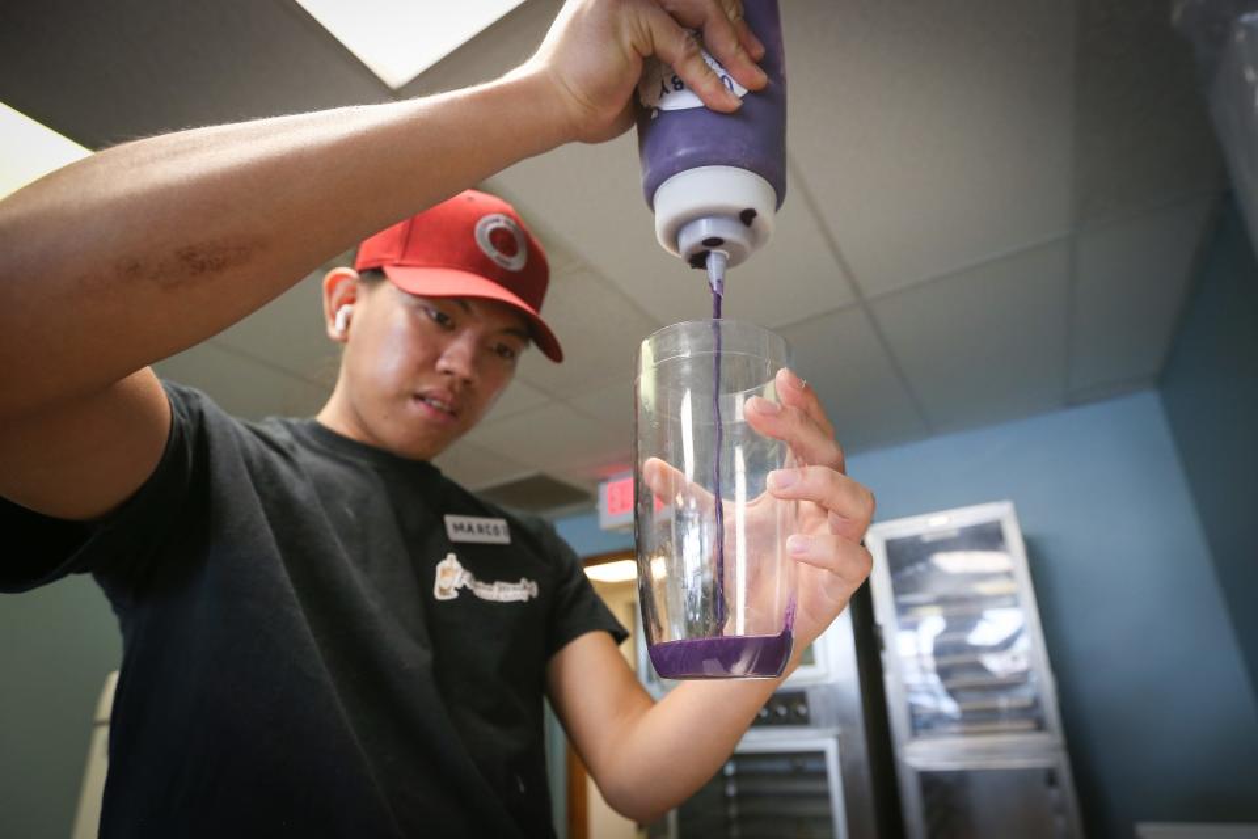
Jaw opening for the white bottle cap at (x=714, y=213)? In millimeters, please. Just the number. 63
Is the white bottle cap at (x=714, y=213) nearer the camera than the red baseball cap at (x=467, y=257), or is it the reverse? white bottle cap
